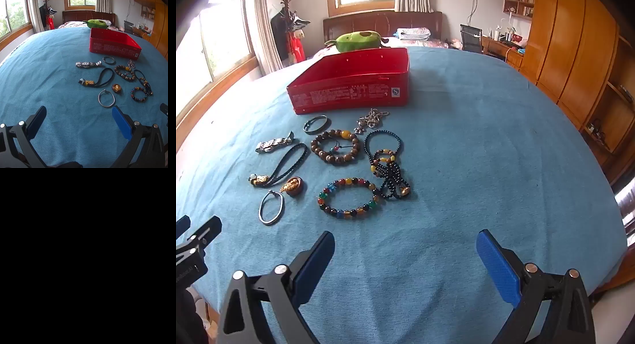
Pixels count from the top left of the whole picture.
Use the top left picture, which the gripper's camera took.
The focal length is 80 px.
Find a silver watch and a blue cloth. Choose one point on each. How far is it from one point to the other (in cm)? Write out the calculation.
Silver watch: at (88, 64), depth ≈ 26.5 cm
Blue cloth: at (40, 77), depth ≈ 24.8 cm
Difference in the image plane ≈ 16.9 cm
Depth difference = 26.5 - 24.8 = 1.7 cm
Straight-line distance = √(difference in the image plane² + depth difference²) = √(16.9² + 1.7²) = 17.0 cm
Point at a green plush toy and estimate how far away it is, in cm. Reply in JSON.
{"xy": [96, 24], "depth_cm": 52.2}
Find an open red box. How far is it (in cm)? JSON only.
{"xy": [113, 45], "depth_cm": 27.8}
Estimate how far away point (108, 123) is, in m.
0.160
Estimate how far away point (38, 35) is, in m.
0.595
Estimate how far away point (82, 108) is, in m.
0.185
